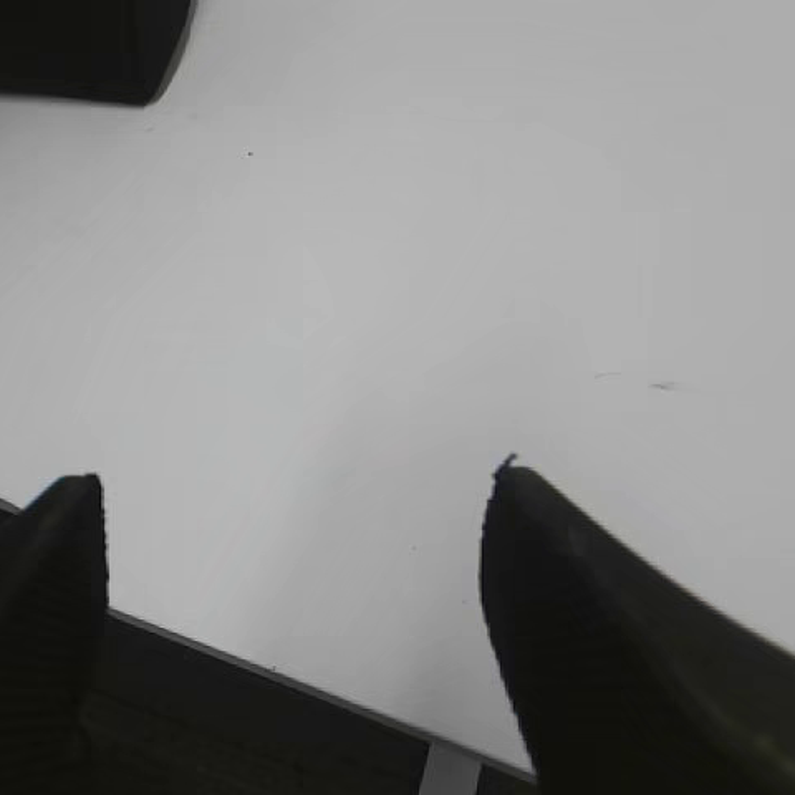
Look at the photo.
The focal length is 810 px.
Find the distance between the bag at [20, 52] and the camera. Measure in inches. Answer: Roughly 15.2in from the viewpoint.
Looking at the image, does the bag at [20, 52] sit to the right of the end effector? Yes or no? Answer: no
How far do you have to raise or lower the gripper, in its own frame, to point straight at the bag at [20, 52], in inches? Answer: Shift 1.9in up to line up.
